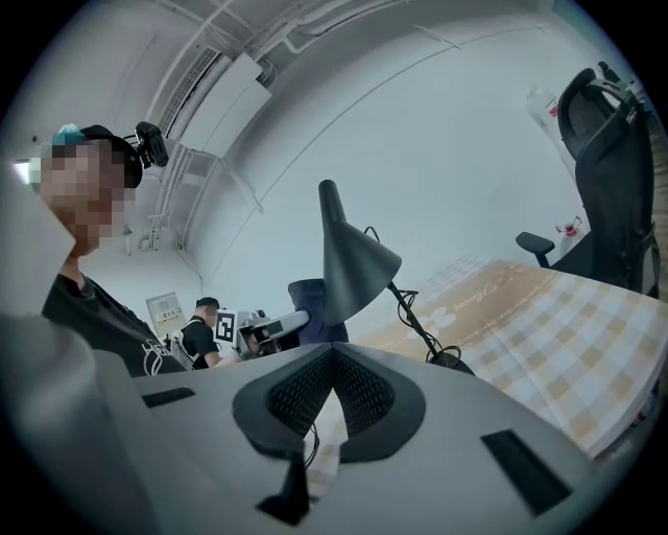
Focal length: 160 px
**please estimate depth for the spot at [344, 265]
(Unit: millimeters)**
206 mm or so.

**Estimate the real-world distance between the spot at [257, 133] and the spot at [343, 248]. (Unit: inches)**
About 80.6 in apart.

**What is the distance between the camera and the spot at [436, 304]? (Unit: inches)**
I'd say 22.4 in.

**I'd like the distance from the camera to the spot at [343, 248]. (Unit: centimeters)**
I'd say 22.0 cm.

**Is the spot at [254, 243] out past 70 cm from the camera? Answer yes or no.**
Yes

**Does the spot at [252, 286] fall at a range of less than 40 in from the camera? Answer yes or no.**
No

